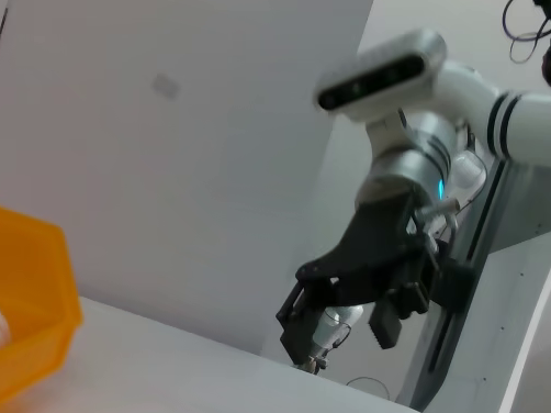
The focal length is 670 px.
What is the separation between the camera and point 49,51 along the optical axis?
0.785m

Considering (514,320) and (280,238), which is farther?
(514,320)

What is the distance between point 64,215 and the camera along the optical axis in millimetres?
799

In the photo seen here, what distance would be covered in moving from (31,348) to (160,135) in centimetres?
40.0

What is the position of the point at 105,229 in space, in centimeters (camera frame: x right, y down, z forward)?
(-20.1, 2.7, 79.9)

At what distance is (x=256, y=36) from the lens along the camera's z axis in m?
0.780

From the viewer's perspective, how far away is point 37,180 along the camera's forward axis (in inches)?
31.36

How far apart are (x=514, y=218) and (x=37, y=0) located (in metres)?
1.490

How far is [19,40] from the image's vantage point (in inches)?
30.91

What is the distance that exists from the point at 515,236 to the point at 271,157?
4.300 feet

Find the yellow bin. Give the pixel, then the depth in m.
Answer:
[11,282], 0.489 m

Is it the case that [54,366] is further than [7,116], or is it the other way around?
[7,116]

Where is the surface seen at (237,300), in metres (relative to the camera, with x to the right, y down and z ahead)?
(-0.046, 0.113, 0.801)

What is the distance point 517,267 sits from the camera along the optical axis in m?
1.900

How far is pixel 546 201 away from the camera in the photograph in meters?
1.886

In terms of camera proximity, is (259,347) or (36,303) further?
(259,347)

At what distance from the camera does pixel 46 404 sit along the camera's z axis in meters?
0.481

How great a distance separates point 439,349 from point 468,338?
0.096 metres
